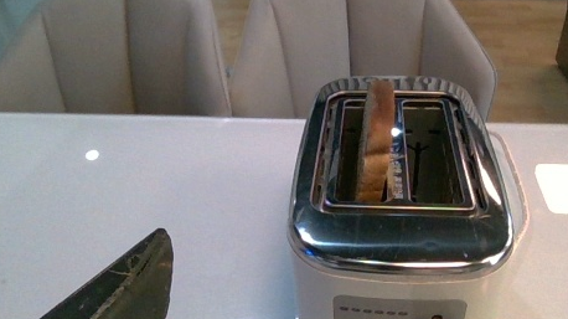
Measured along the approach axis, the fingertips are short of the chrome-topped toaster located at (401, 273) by 14 cm.
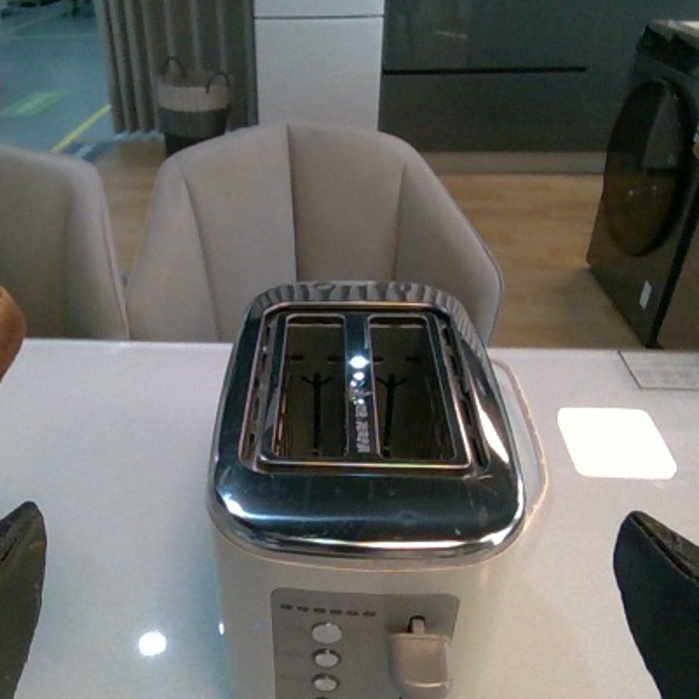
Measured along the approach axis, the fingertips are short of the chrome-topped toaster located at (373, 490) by 17 cm.
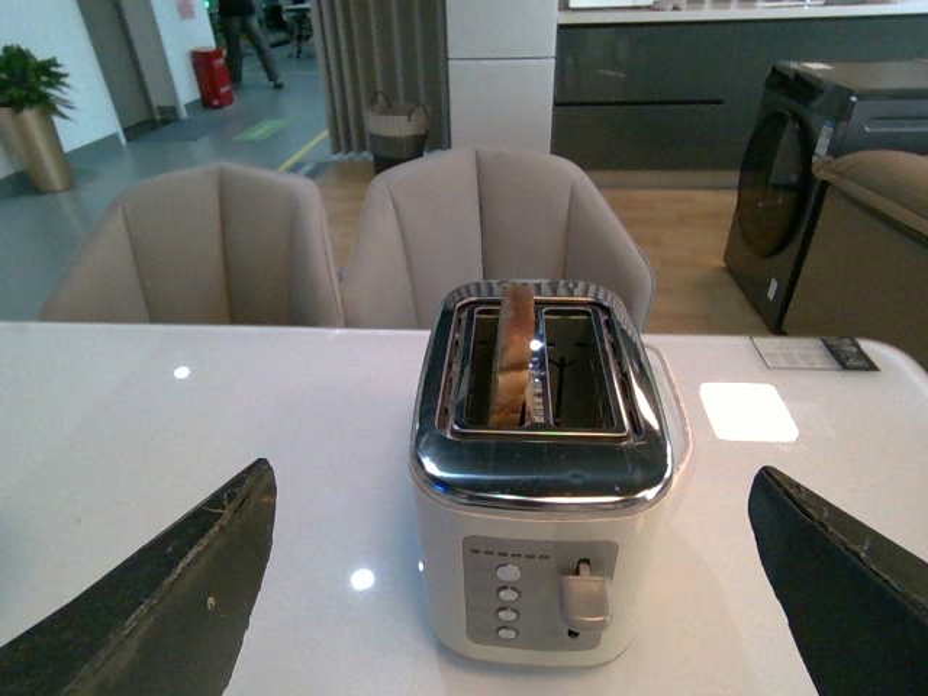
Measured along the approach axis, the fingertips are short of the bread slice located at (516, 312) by 27 cm.
